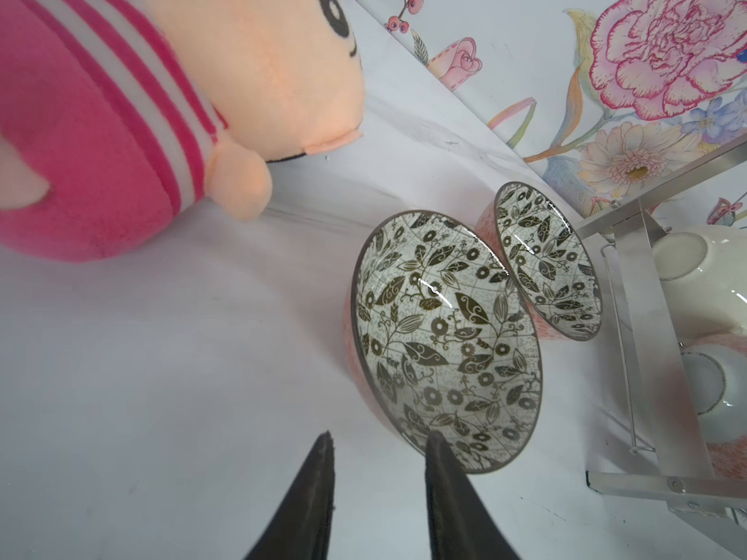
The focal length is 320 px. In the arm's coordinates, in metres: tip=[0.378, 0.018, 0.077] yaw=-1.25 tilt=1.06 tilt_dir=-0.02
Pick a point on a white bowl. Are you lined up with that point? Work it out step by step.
White bowl: at (729, 278)
Spot straight below the gripper: (301, 455)
Error right in the image ≈ 0.319 m
Error up in the image ≈ 0.119 m
Image right, in the arm's axes = (cos(yaw), sin(yaw)) = (cos(-1.25), sin(-1.25)) = (0.315, -0.949)
Image up, in the arm's axes = (-sin(yaw), cos(yaw)) = (0.949, 0.315)
Move = error right × image right + error up × image up = 0.319 × (0.315, -0.949) + 0.119 × (0.949, 0.315) = (0.213, -0.265) m
New position = tip + move = (0.378, 0.018) + (0.213, -0.265) = (0.591, -0.247) m
Distance to move = √(0.213² + (-0.265)²) = 0.340 m
Lined up (within 0.02 m)? 0.340 ≥ 0.02, so no
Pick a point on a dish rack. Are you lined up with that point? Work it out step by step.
Dish rack: at (710, 502)
Spot straight below the gripper: (301, 455)
Error right in the image ≈ 0.236 m
Error up in the image ≈ -0.027 m
Image right, in the arm's axes = (cos(yaw), sin(yaw)) = (cos(-1.25), sin(-1.25)) = (0.315, -0.949)
Image up, in the arm's axes = (-sin(yaw), cos(yaw)) = (0.949, 0.315)
Move = error right × image right + error up × image up = 0.236 × (0.315, -0.949) + (-0.027) × (0.949, 0.315) = (0.049, -0.232) m
New position = tip + move = (0.378, 0.018) + (0.049, -0.232) = (0.427, -0.214) m
Distance to move = √(0.049² + (-0.232)²) = 0.237 m
Lined up (within 0.02 m)? 0.237 ≥ 0.02, so no
